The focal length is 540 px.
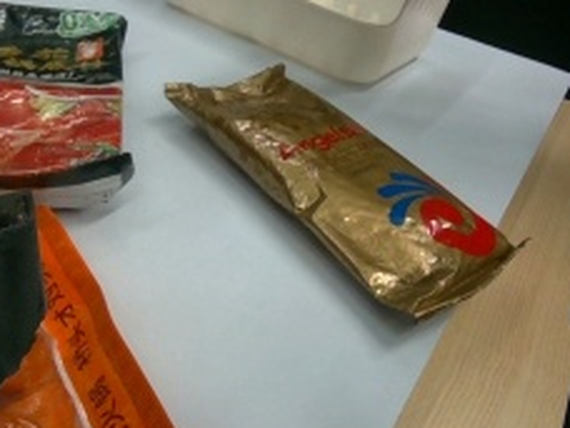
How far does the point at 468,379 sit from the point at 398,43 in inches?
10.08

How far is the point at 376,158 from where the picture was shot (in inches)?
11.11

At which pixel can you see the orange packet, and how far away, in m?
(91, 396), 0.165 m

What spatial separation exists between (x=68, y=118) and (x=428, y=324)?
0.192 metres

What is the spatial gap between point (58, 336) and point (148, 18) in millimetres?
337

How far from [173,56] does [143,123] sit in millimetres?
101

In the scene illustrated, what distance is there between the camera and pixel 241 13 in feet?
1.402

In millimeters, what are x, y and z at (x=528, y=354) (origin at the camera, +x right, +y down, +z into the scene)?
(115, 66, 266)

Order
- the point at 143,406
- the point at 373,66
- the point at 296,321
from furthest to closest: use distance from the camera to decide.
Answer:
the point at 373,66, the point at 296,321, the point at 143,406

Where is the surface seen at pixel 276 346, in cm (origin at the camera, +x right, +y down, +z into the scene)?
(-0.4, 5.2, 21.4)

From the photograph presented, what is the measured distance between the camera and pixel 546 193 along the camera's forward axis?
15.09 inches

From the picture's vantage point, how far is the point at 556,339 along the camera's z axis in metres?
0.277

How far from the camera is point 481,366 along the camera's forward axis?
25.3 cm

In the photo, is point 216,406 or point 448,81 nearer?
point 216,406

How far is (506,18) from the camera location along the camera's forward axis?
0.633 m

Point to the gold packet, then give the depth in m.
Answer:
[341, 188], 0.260 m

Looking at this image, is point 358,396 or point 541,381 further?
point 541,381

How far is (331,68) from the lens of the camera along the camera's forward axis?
1.345ft

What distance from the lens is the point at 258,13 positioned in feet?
1.370
